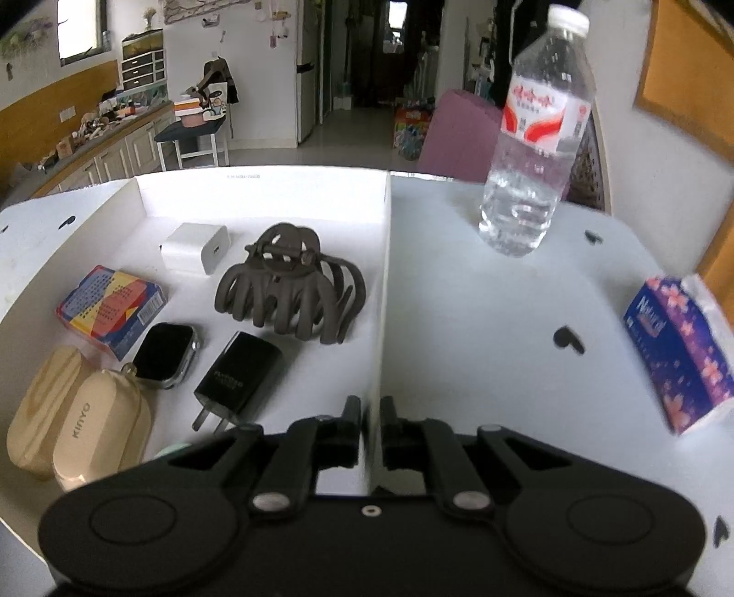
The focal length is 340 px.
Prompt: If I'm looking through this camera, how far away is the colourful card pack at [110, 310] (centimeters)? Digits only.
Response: 19

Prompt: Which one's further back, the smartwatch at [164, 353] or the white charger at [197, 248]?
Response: white charger

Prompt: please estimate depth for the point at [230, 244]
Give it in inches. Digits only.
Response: 11

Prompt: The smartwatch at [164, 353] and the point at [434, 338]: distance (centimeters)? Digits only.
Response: 17

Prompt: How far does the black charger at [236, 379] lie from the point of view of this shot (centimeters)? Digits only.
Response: 16

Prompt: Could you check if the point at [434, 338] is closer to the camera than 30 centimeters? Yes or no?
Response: yes

